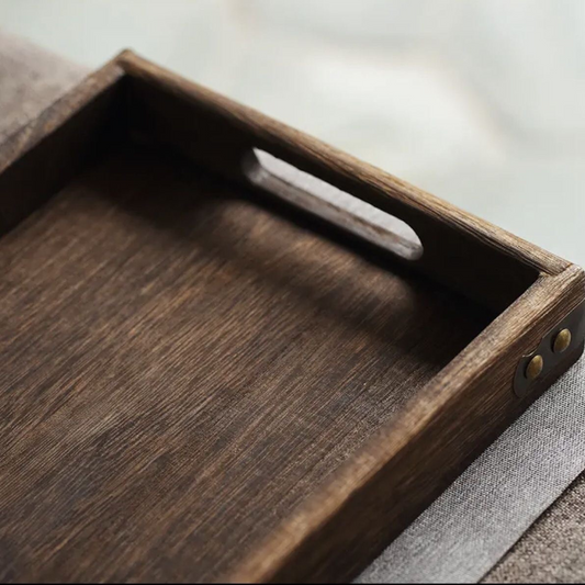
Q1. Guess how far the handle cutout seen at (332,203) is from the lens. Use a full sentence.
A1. Along the camera's viewing axis, the handle cutout seen at (332,203) is 30.9in out.

